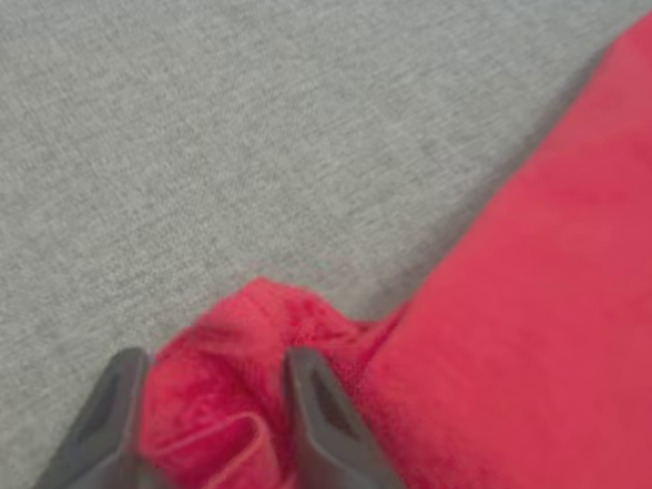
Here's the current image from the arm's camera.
The distance between the lens and the surface at [48, 397] is 0.086 metres.
The surface at [43, 153] has a depth from the camera of 0.110 metres.
The camera's distance to the surface at [292, 175] is greater than its distance to the surface at [92, 317] by 0.030 metres.
